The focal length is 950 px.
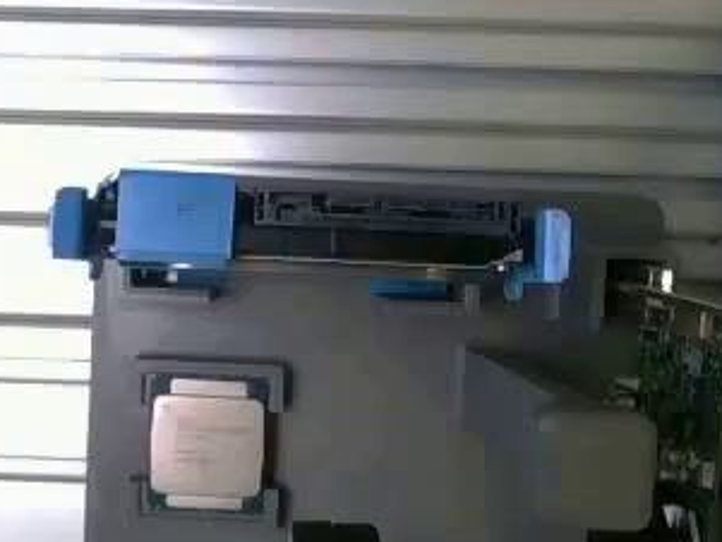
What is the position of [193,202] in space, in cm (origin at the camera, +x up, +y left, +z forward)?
(1.5, 3.7, 20.7)

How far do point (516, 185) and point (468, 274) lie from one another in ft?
0.51

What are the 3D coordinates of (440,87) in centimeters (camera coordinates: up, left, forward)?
(7.1, -3.0, 37.4)

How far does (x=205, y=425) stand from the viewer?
1.144ft

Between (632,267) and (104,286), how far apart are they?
192mm

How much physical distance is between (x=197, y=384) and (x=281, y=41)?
0.14m

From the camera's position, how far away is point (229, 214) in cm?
20.8

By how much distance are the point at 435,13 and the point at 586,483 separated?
0.21 meters

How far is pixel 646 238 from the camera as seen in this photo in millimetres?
381

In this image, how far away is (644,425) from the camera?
235 millimetres

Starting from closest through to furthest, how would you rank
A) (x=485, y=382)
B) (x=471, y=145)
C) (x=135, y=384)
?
(x=485, y=382) < (x=135, y=384) < (x=471, y=145)

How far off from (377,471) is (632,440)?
5.90 inches

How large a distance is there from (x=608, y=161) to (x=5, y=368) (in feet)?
0.82

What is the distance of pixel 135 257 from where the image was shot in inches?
8.09

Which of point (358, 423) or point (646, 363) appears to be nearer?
point (646, 363)

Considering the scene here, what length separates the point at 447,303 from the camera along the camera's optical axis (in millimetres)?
341

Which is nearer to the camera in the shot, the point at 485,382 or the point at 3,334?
the point at 485,382

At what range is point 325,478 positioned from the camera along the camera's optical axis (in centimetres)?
36.6

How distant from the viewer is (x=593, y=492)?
0.771 ft

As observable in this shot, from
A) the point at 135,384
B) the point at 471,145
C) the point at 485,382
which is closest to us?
the point at 485,382

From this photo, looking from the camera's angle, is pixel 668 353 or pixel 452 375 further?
pixel 452 375

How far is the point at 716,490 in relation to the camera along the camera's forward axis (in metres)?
0.30

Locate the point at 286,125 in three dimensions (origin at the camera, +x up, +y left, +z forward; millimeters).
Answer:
(56, 30, 369)
